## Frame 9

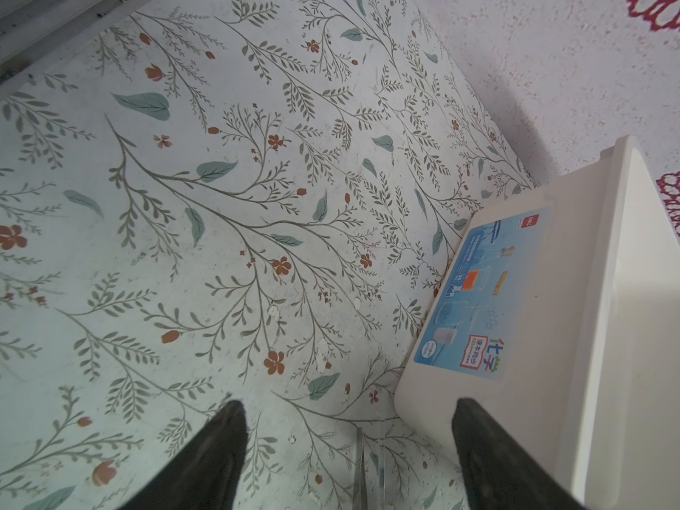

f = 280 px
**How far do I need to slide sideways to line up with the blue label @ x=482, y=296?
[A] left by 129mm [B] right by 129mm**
B

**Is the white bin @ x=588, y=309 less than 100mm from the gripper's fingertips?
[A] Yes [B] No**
B

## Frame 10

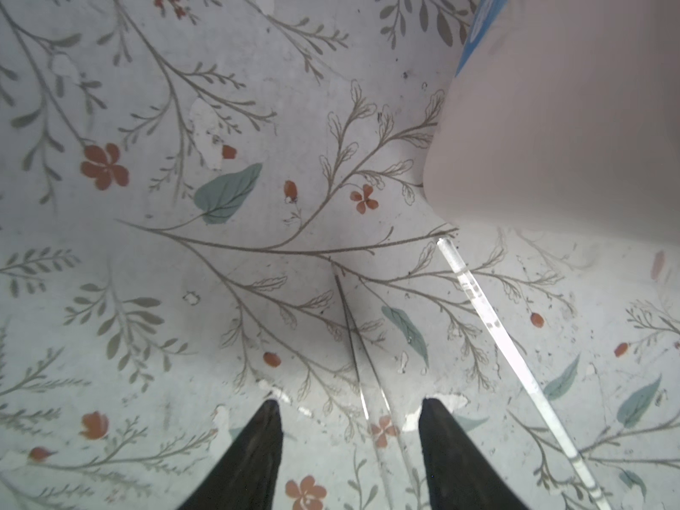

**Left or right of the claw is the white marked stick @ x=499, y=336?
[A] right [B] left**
A

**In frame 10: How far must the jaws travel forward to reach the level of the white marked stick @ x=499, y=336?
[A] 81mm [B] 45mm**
B

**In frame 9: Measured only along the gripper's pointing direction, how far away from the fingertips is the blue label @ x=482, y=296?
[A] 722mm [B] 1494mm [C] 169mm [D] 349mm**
C

